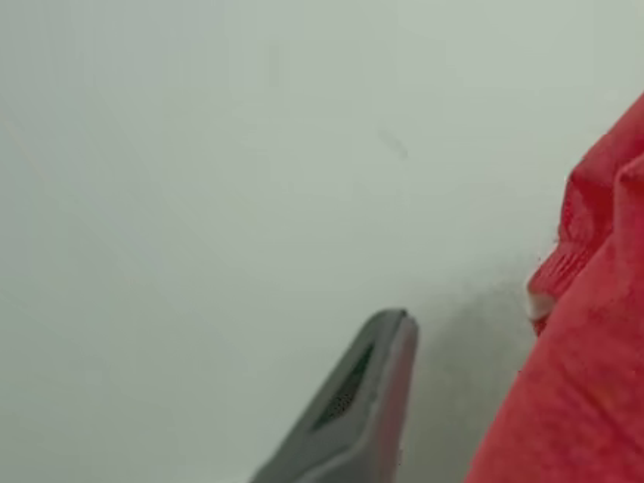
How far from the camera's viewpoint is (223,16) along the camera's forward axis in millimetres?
564

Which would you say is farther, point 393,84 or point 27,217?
point 393,84

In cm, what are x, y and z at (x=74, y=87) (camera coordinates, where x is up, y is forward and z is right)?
(10.1, 54.6, -15.7)

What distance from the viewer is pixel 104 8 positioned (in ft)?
1.745

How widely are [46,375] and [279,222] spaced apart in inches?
8.28

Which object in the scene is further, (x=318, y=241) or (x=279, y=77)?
(x=318, y=241)

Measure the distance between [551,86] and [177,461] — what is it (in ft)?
1.683

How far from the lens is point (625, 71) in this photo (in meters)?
0.756

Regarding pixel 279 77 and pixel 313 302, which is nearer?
pixel 279 77

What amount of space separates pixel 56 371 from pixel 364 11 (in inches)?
14.55

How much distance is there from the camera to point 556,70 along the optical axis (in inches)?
28.14

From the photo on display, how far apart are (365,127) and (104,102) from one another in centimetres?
20.4

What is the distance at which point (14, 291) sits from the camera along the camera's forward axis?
587mm

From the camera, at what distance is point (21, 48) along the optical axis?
52.3 cm

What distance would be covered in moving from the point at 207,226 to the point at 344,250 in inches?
5.13

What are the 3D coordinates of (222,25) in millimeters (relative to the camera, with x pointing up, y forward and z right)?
(155, 567, -67)

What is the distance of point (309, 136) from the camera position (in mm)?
633

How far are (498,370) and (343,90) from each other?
0.266 meters

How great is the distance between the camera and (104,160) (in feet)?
1.882

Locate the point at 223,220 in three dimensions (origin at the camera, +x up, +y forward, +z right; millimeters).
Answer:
(16, 634, -75)

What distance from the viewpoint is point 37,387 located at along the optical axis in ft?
2.055
